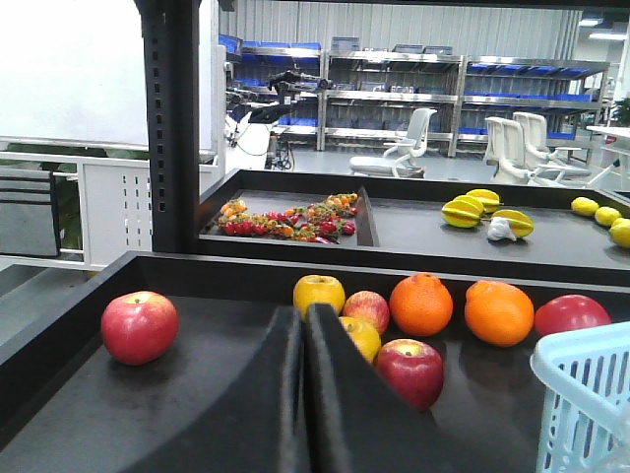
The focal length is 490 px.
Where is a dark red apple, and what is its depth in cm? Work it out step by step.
Location: (368, 305)
Edges: (348, 298), (389, 319)
Apparent span = sqrt((389 - 348)**2 + (319 - 298)**2) = 46 px
Real span ~ 6.7 cm
Distance = focal length * real span / apparent span = 490 * 6.7 / 46 = 71.4 cm
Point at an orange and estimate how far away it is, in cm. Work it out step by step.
Location: (420, 301)
Edges: (407, 277), (434, 333)
Apparent span = sqrt((434 - 407)**2 + (333 - 277)**2) = 62 px
Real span ~ 8.9 cm
Distance = focal length * real span / apparent span = 490 * 8.9 / 62 = 70.3 cm
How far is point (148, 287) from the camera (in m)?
0.831
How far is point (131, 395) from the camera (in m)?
0.559
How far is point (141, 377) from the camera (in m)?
0.592
